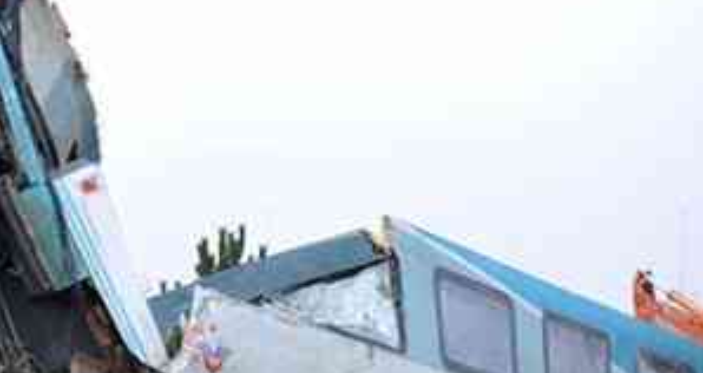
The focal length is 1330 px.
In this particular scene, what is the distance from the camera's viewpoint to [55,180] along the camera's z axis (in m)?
5.53

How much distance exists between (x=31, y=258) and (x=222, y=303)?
0.97 meters

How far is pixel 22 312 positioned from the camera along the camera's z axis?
5659mm

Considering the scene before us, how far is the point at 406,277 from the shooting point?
7.20m

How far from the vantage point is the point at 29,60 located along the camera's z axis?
577cm

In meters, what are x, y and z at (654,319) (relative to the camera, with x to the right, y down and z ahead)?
(2.52, 1.12, 11.28)

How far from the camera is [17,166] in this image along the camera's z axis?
5.41 metres

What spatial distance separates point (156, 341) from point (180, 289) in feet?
5.73

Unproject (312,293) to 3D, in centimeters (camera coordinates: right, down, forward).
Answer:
(-21, 58, 712)

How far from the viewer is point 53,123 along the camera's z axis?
5825mm

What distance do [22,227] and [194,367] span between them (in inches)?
39.4

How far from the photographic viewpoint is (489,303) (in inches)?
307

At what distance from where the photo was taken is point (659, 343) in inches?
369

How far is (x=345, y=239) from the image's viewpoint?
7196 mm

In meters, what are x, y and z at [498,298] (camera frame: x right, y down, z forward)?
(0.87, 0.66, 7.91)

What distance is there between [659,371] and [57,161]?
5124 millimetres
